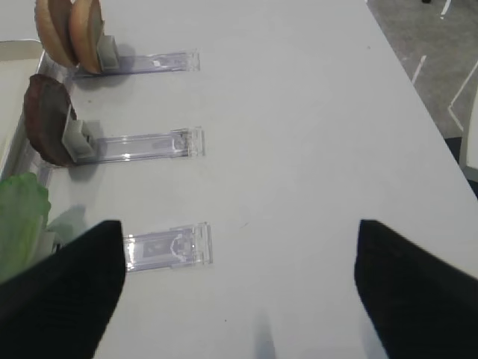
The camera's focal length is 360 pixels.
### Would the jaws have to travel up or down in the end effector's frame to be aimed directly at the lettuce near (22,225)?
down

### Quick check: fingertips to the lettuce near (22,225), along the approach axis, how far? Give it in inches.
5.8 in

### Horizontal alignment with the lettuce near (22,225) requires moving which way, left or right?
left

